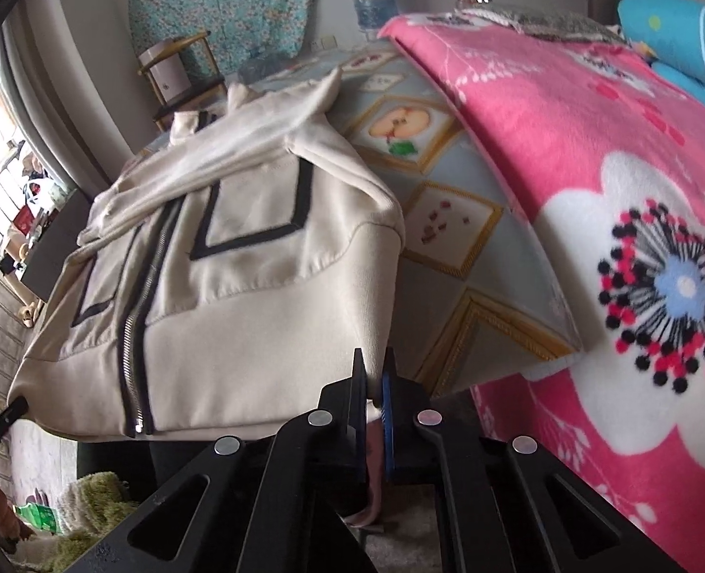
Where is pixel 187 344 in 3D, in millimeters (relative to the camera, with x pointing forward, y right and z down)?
(194, -120, 41)

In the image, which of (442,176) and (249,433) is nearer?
(249,433)

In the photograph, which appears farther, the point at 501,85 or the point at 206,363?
the point at 501,85

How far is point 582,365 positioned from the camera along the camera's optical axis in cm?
17.3

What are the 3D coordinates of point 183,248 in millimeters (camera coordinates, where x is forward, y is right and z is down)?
(262, -165, -37)

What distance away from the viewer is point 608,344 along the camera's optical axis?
15.0 centimetres

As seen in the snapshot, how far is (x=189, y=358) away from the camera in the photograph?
0.616 feet

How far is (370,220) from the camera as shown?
0.184m

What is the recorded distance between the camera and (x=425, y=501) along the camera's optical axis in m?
0.474

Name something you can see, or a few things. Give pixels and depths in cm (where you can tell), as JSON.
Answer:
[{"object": "bed", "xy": [466, 235], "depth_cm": 19.1}, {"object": "pink blanket", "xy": [589, 167], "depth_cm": 17.3}, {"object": "blue pillow", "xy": [684, 33]}]

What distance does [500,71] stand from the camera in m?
0.303

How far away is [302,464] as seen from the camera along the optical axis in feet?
0.205

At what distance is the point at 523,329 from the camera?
0.148 meters

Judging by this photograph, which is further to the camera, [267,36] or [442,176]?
[267,36]

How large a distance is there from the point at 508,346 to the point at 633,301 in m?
0.102

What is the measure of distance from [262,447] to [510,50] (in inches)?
24.13

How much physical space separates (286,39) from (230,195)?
1850 millimetres

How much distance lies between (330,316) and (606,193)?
0.220m
